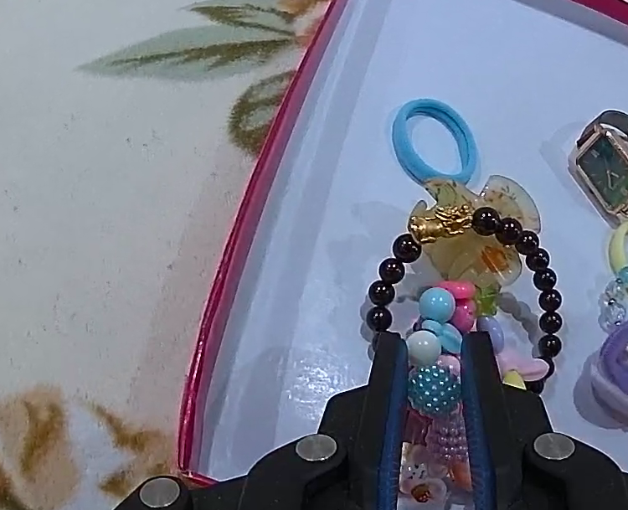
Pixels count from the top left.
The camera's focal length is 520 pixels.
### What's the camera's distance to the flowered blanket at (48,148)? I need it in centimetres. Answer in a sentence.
The estimated depth of the flowered blanket at (48,148) from the camera is 18.4 centimetres.

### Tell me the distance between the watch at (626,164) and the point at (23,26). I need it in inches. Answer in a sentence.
The estimated distance from the point at (23,26) to the watch at (626,164) is 12.0 inches.

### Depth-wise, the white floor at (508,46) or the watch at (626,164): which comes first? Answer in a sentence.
Depth-wise, of the white floor at (508,46) and the watch at (626,164), the nearer is the watch.

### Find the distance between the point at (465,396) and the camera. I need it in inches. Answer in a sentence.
The camera is separated from the point at (465,396) by 3.9 inches.

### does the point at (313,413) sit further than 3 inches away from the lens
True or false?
True.

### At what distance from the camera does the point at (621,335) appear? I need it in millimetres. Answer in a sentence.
Relative to the camera, the point at (621,335) sits at a depth of 144 millimetres.

